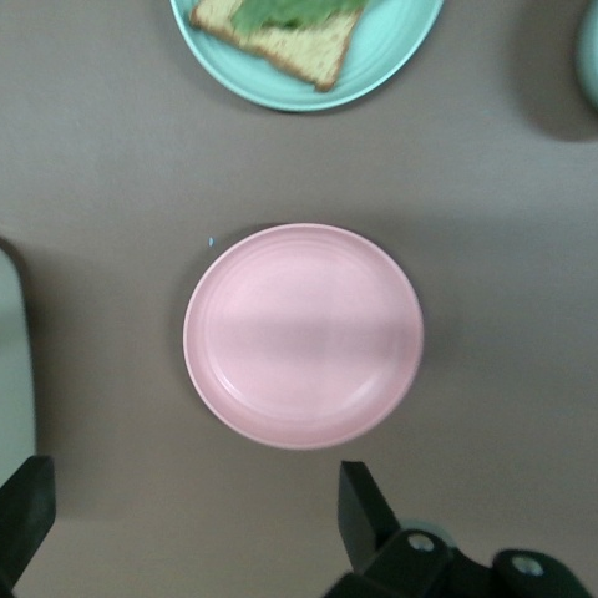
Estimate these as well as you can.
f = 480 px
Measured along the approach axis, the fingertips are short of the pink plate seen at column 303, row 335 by 26.6 centimetres.
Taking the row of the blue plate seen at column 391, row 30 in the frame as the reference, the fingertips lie below it.
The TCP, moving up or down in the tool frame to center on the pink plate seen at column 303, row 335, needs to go 1.1 centimetres up.
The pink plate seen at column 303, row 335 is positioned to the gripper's right.
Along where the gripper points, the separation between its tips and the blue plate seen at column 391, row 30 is 21.4 centimetres.
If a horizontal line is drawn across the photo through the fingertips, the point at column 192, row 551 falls below it.
